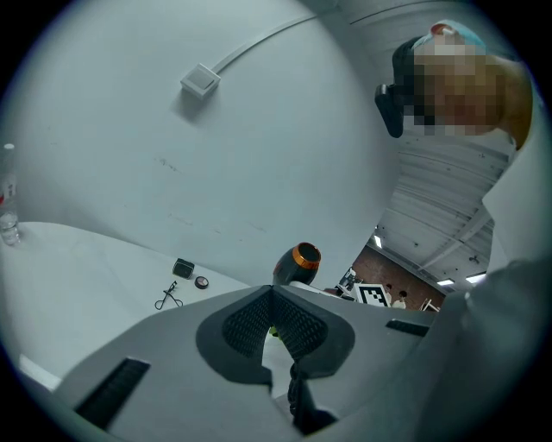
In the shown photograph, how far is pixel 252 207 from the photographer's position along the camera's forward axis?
52.0 cm

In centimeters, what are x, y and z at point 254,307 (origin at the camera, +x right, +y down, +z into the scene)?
(-1.5, 6.0, 8.1)

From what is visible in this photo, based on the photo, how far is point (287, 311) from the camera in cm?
8.3

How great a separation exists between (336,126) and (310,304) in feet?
2.598

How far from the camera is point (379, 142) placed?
82.3 centimetres

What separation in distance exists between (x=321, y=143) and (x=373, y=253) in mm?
6250

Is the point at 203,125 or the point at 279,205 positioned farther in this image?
the point at 279,205

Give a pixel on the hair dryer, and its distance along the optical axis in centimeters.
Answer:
(297, 262), 23.3 centimeters

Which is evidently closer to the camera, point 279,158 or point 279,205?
point 279,158

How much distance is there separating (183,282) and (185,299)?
6.9 centimetres

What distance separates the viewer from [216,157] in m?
0.383

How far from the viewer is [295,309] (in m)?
0.076

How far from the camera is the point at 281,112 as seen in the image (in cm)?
41.3

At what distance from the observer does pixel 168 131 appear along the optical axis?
0.276m

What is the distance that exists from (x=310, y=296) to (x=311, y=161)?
0.610 meters

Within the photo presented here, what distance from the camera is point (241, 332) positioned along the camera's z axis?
0.065 metres

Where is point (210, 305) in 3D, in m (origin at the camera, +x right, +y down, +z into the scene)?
(-0.042, 0.055, 0.071)

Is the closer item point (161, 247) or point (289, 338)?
point (289, 338)
